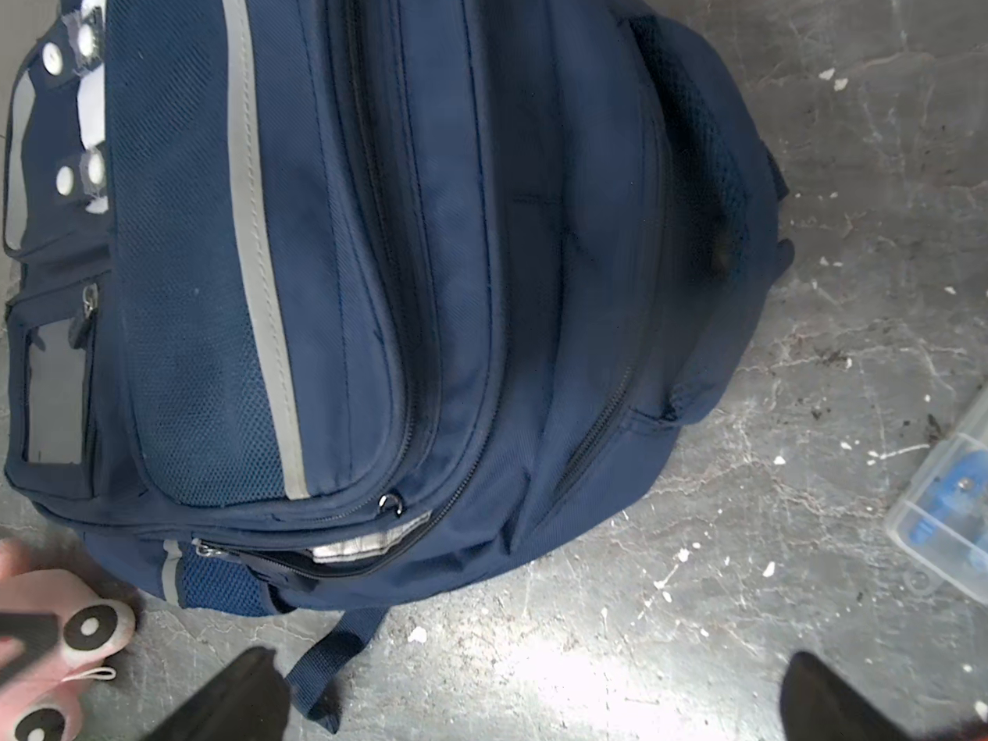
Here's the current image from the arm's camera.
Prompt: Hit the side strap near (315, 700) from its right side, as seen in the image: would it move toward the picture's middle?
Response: no

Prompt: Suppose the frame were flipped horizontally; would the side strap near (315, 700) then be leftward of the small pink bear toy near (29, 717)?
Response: yes

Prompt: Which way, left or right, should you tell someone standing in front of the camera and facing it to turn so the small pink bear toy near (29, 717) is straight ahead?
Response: right

